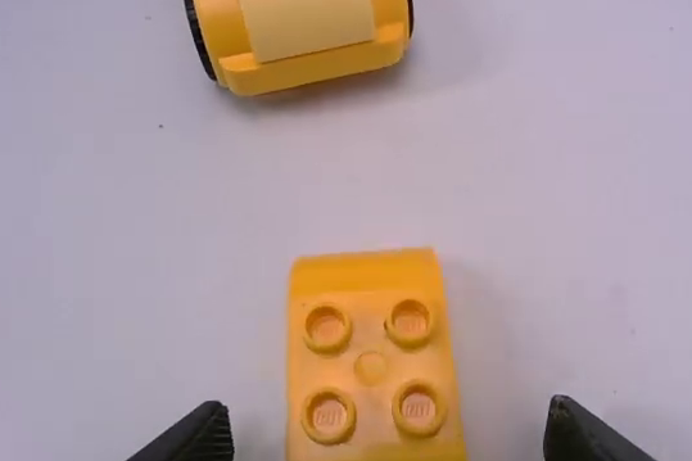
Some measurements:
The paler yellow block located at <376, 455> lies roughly 0.4 inches from the fingertips.
